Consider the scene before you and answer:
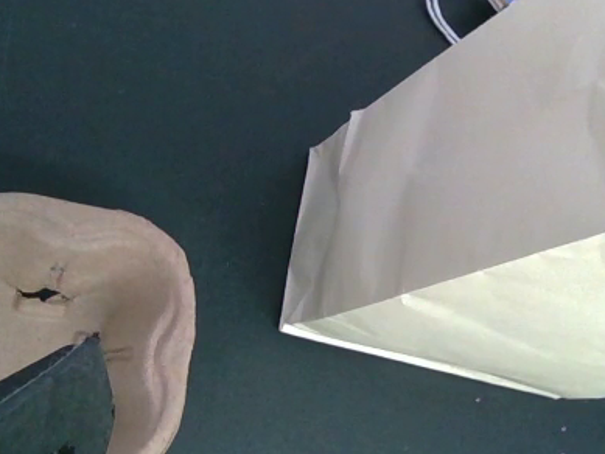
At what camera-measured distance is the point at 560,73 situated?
0.186 metres

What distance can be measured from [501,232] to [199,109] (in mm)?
204

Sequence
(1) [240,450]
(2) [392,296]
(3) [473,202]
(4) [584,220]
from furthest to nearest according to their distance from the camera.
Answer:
(1) [240,450] > (2) [392,296] > (3) [473,202] > (4) [584,220]

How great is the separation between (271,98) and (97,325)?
0.164 m

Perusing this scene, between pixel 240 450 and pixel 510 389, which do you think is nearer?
pixel 240 450

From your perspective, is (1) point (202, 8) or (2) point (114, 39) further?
(1) point (202, 8)

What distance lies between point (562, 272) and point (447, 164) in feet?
0.211

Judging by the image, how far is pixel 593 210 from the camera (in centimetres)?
15.9

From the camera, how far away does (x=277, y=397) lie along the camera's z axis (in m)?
0.318

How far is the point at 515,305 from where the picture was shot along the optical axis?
0.219m

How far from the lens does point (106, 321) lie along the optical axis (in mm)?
278

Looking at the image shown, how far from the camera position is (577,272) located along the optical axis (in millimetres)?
181

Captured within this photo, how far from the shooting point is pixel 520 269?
0.187 meters

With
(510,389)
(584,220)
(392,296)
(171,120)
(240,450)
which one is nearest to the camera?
(584,220)

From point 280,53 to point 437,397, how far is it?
0.230 meters

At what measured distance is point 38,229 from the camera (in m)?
0.239

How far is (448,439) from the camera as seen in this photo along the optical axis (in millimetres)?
360

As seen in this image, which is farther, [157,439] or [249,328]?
[249,328]

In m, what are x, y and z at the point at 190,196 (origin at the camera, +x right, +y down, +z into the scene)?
(-0.057, -0.016, 0.325)

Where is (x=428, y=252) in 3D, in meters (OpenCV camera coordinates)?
(0.047, 0.009, 0.223)

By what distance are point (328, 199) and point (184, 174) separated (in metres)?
0.077

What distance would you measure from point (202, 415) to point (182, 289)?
0.246 ft

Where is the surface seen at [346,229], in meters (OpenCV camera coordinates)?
(0.021, 0.001, 0.286)
